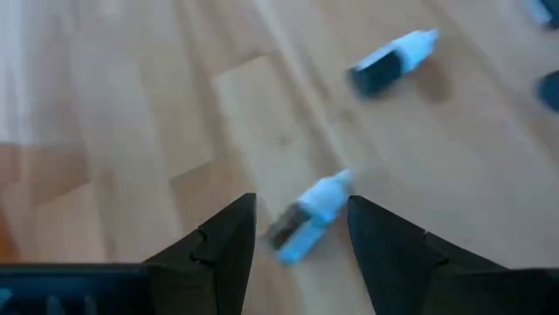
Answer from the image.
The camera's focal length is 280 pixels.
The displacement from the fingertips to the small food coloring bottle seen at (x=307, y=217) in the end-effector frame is 0.1 in to the right, 0.5 in down and 0.6 in forward.
